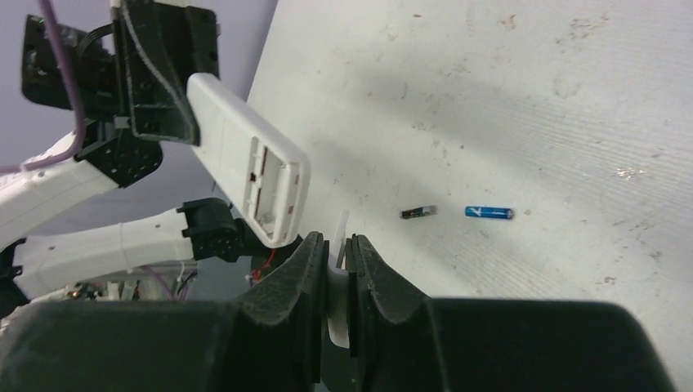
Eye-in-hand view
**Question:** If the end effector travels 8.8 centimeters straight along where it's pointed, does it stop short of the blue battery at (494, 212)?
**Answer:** Yep

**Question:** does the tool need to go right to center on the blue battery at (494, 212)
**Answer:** Yep

